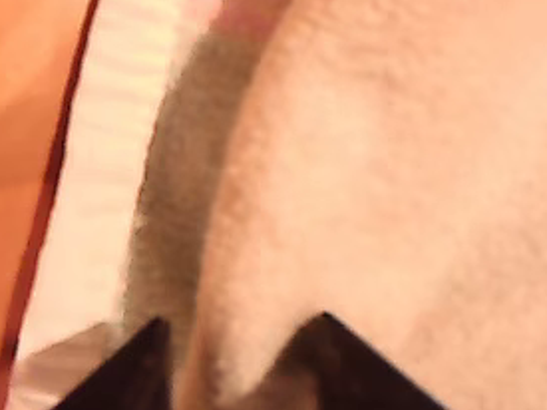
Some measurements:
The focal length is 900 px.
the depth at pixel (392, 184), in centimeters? 14 cm.
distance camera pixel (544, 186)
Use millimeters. 155 mm.
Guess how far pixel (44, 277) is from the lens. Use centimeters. 15 cm.
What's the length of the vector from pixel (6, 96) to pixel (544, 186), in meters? 0.09 m.
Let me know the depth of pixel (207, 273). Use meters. 0.13 m.
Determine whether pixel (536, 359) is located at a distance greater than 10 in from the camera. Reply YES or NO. NO.
